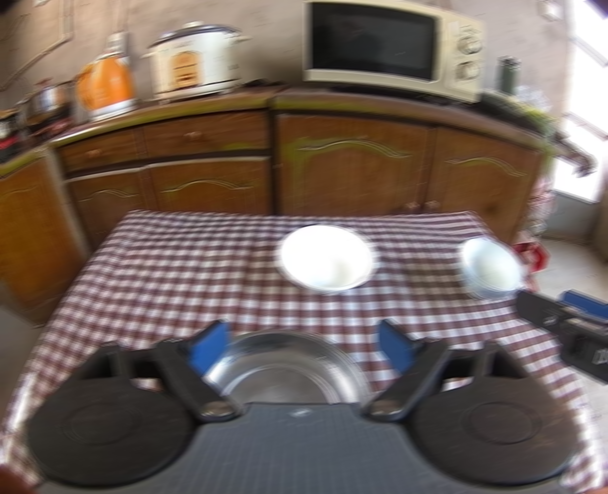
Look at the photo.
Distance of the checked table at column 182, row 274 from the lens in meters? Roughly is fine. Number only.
0.46
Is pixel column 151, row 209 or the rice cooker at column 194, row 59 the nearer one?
rice cooker at column 194, row 59
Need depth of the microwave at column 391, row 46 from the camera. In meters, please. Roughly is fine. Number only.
0.51
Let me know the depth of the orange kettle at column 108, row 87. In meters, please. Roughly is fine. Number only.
0.62
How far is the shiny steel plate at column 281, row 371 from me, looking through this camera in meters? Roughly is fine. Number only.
0.32
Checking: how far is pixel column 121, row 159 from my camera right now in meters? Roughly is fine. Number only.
0.67
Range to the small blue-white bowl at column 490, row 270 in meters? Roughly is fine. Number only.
0.43
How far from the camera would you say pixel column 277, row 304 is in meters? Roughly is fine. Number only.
0.41
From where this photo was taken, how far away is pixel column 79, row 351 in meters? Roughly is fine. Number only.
0.31
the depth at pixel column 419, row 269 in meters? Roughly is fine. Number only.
0.48
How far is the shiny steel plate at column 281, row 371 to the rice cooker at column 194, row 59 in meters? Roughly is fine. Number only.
0.77
